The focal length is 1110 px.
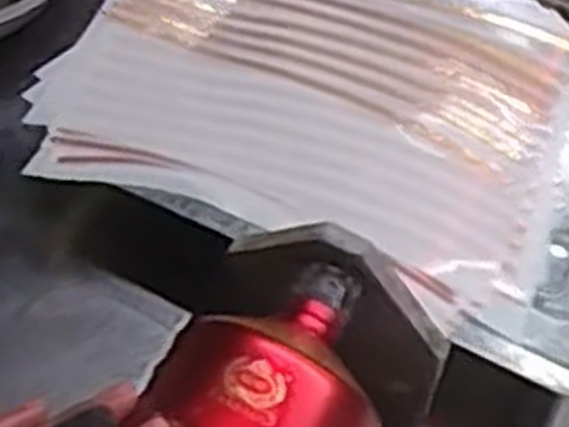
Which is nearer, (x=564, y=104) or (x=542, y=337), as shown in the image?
(x=542, y=337)

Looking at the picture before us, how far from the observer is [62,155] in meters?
0.540

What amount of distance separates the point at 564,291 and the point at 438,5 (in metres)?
0.181

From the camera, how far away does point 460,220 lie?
541 mm

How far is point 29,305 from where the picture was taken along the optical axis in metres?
0.562

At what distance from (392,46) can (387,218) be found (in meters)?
0.107

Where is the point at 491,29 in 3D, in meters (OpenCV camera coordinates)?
(0.111, -0.098, 0.596)

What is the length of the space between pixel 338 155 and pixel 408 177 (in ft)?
0.121

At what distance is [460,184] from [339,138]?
0.065 m

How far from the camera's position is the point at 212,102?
58.4 centimetres

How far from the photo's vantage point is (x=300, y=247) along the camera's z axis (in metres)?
0.430

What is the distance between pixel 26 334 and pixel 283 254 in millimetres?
184

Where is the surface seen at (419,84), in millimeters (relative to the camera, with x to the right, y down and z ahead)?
(71, -68, 587)

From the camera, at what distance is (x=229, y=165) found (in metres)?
0.565

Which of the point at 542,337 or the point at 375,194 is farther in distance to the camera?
the point at 375,194

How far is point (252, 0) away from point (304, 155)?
10.5 cm

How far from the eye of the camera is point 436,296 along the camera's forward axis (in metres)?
0.492

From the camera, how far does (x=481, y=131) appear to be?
574 mm

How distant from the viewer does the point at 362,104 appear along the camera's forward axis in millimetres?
581

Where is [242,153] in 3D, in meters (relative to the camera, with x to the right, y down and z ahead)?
(-0.021, -0.031, 0.569)
